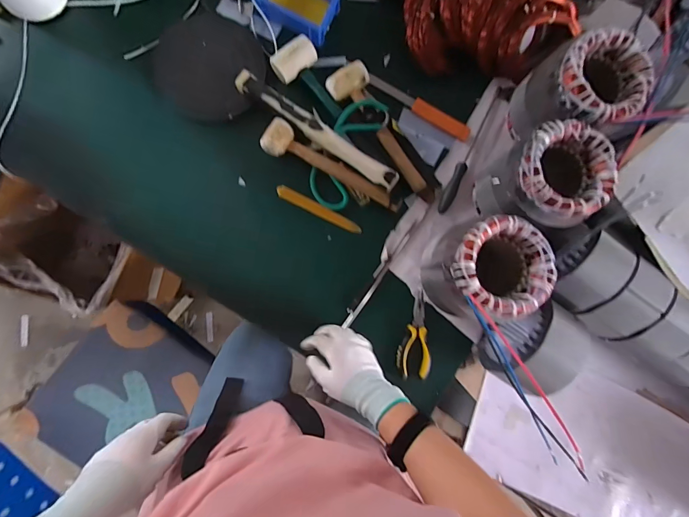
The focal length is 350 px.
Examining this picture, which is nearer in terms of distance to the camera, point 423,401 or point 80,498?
point 80,498

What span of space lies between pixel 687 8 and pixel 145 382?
143.0 cm

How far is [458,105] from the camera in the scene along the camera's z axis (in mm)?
673

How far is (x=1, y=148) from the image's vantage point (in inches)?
23.90

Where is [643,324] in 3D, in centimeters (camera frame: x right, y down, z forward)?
(48.3, 10.7, 56.6)

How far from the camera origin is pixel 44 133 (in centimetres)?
61.2

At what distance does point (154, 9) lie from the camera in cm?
64.2

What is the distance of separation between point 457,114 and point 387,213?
0.809ft

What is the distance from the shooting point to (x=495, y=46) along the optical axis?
644 millimetres

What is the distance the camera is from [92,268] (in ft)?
3.926

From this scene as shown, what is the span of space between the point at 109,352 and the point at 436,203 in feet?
2.725

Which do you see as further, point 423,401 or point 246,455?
point 423,401

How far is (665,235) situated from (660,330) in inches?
5.98

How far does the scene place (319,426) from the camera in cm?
43.7

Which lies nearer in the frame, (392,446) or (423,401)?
(392,446)

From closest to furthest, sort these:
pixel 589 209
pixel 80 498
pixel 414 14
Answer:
pixel 80 498 < pixel 589 209 < pixel 414 14

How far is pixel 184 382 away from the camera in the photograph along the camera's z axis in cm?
88.2

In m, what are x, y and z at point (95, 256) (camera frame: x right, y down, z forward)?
(-0.849, -0.007, 1.198)

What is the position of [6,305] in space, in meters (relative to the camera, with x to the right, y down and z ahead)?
(-1.277, 0.179, 1.326)

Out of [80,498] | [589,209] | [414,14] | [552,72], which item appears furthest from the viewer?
[414,14]

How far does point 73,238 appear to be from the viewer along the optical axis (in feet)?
3.828

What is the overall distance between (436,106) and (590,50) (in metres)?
0.249

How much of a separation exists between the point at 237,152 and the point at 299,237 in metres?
0.187
